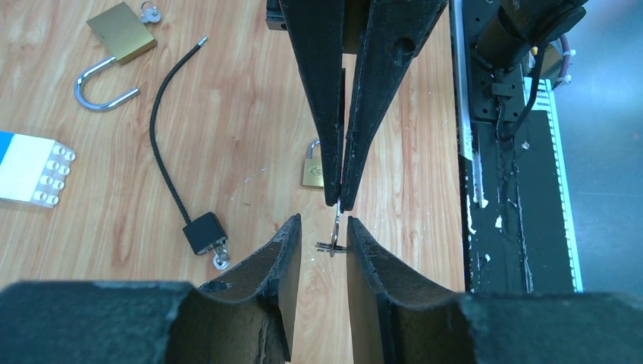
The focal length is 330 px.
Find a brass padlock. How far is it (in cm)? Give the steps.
Pixel: (313, 174)
Opposite edges: (313, 142), (313, 186)
Size in pixels = 186 − 142 = 44 px
Real size ≈ 5.1 cm
Distance = focal length × real size ÷ size in pixels = 330 × 5.1 ÷ 44 = 38.2 cm
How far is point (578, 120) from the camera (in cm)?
42.2
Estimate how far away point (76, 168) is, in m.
0.35
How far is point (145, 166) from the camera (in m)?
0.35
